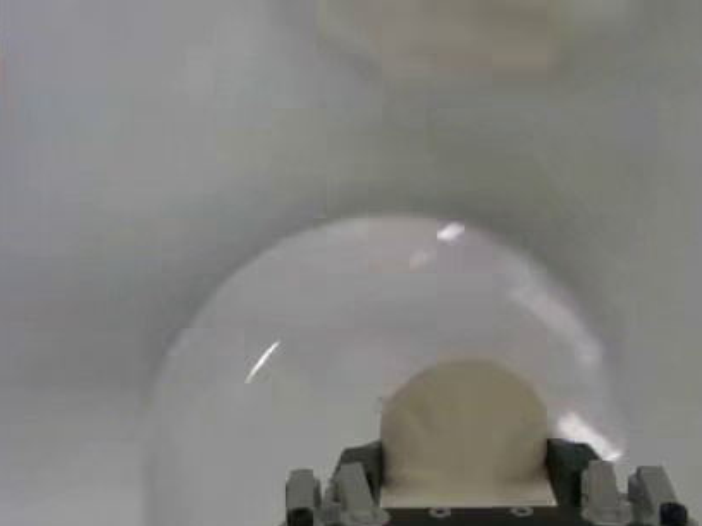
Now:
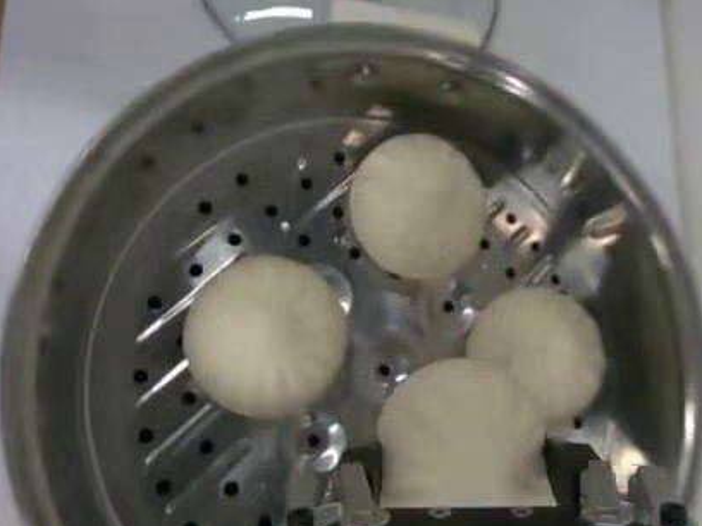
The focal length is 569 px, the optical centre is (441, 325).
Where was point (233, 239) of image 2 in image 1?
out of view
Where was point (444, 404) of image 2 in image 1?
moved
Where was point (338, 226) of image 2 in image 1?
out of view
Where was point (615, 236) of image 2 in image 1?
out of view
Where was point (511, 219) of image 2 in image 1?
out of view
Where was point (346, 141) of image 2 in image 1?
out of view
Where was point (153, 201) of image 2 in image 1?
out of view
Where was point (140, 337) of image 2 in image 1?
out of view
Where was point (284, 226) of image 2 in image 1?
out of view
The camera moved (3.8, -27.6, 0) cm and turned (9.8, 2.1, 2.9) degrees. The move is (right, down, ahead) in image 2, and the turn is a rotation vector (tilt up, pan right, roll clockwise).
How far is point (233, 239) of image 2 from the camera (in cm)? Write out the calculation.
In image 1: out of view, so can't triangulate
Depth by eye ~ 29.1 cm
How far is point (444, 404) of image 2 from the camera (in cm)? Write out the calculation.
In image 1: it moved, so can't triangulate
Depth by eye ~ 22.7 cm
